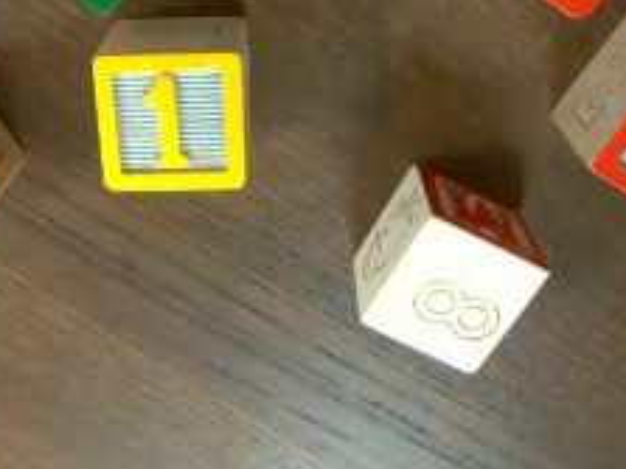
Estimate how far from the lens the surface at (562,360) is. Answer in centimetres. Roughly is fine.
About 25 cm

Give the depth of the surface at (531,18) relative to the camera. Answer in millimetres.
About 208 mm

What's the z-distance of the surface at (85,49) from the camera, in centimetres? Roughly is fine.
About 21 cm

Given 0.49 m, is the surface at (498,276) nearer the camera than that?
Yep

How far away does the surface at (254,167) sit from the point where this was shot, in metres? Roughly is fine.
About 0.22 m

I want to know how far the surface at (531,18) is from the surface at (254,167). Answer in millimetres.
About 72 mm

